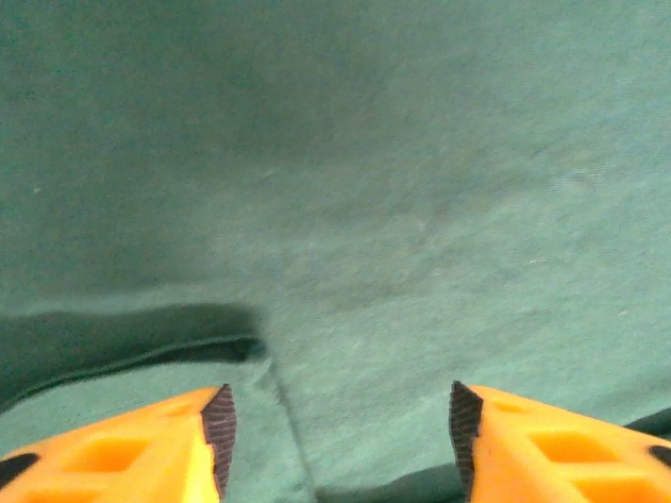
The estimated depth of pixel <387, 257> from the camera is 4.9 in.
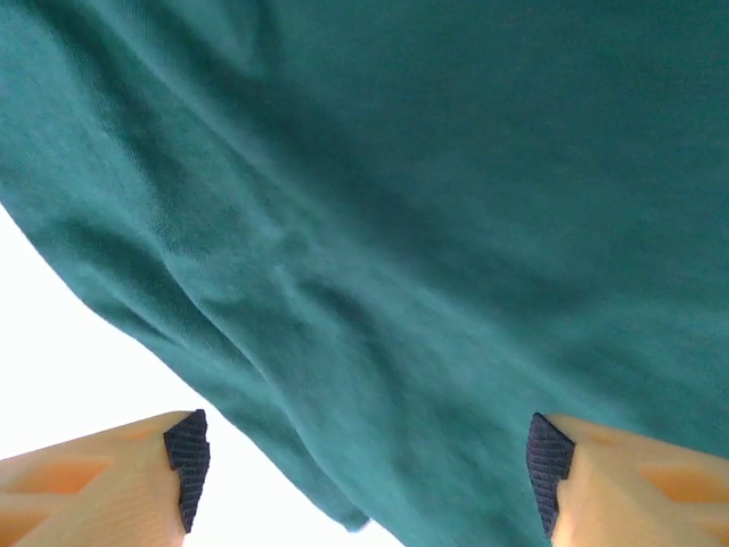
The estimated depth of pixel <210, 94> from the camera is 4.7 in.
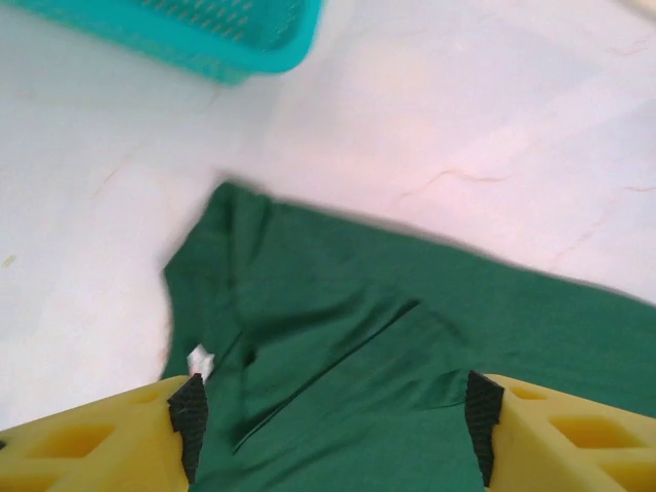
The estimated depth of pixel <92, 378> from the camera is 11.0 in.
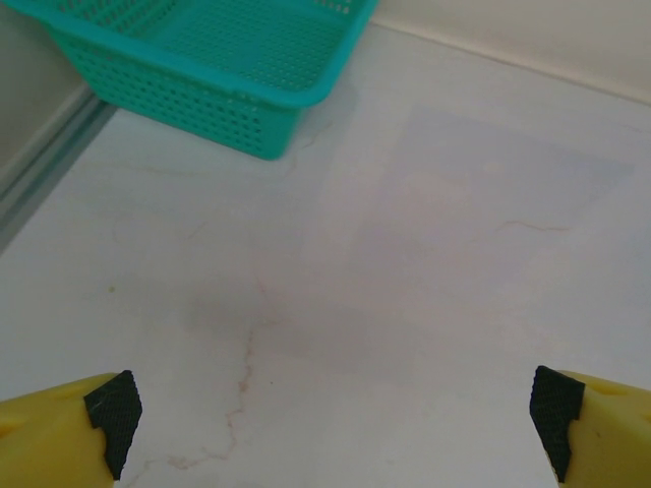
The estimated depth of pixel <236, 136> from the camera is 14.2 in.
